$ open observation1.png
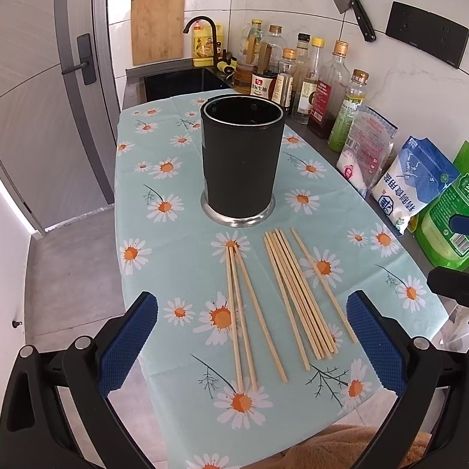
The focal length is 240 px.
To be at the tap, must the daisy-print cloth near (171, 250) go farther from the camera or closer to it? Farther
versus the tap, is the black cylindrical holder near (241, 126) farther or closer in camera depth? Closer
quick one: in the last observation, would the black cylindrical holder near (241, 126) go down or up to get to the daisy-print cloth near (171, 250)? Down
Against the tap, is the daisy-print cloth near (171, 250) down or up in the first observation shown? Down
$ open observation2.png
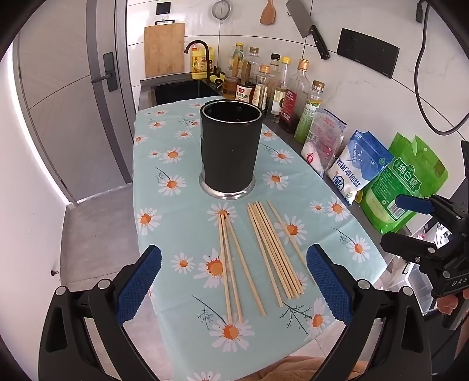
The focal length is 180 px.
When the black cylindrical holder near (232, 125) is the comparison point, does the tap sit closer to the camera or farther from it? Farther
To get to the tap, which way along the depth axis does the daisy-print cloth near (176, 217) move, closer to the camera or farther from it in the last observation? Farther
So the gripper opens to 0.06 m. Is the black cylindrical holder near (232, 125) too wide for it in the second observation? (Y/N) Y
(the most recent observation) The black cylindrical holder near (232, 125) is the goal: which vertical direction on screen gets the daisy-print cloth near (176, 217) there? Up
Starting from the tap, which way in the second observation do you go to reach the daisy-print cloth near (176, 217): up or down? Down
